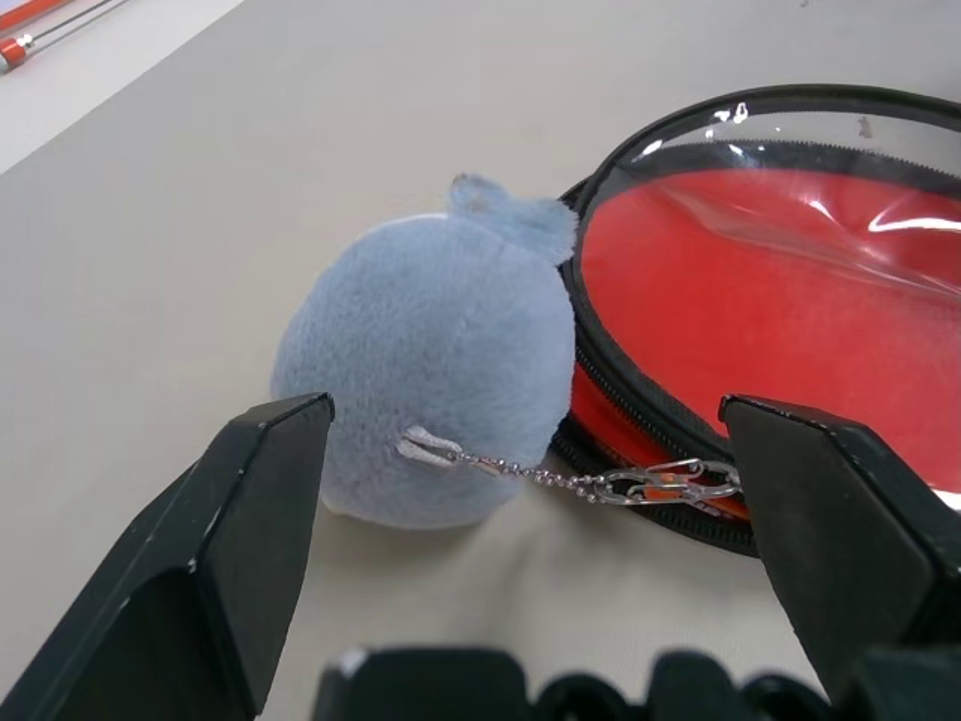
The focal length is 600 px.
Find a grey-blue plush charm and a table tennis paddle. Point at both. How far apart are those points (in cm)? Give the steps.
Grey-blue plush charm: at (428, 391), depth ≈ 12.6 cm
Table tennis paddle: at (811, 286), depth ≈ 18.9 cm
Difference across the image ≈ 12.1 cm
Depth difference = 18.9 - 12.6 = 6.3 cm
Total distance = √(difference across the image² + depth difference²) = √(12.1² + 6.3²) = 13.6 cm
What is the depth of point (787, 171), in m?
0.213
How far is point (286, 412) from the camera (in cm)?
8.6
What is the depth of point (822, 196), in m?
0.209
